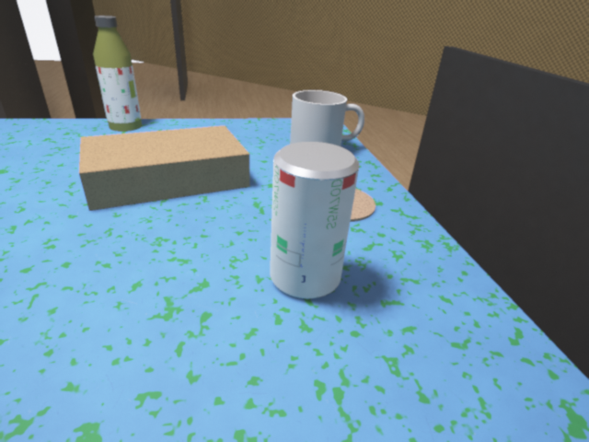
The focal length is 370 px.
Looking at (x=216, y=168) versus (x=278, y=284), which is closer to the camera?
(x=278, y=284)

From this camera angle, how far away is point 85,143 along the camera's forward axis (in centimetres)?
46.5

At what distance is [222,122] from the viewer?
2.338 ft

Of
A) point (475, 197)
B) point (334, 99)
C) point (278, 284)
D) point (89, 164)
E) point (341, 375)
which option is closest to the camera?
point (341, 375)

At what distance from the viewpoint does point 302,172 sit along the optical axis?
261 mm

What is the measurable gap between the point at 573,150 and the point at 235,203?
1.494 feet

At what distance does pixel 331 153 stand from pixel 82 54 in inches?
92.33

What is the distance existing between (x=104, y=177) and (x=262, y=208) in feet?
0.588

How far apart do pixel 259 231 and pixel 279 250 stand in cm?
10.6

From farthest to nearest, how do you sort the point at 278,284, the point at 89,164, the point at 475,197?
the point at 475,197 > the point at 89,164 > the point at 278,284

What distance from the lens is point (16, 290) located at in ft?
1.025

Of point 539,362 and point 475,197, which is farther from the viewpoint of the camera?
point 475,197

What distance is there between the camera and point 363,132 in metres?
2.769

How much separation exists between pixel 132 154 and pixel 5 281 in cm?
18.9

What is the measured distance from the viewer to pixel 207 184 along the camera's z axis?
467 millimetres

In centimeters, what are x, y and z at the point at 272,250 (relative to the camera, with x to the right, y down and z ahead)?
(-1.9, 2.6, 31.8)

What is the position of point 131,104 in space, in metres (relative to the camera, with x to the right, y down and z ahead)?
(-0.276, -0.197, 0.627)

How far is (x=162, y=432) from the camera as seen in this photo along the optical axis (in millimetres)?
223

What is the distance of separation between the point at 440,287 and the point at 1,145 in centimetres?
64.4

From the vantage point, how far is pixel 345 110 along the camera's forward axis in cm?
58.0

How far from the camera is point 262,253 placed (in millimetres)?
376

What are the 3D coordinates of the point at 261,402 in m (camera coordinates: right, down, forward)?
(-0.021, 0.118, 0.242)
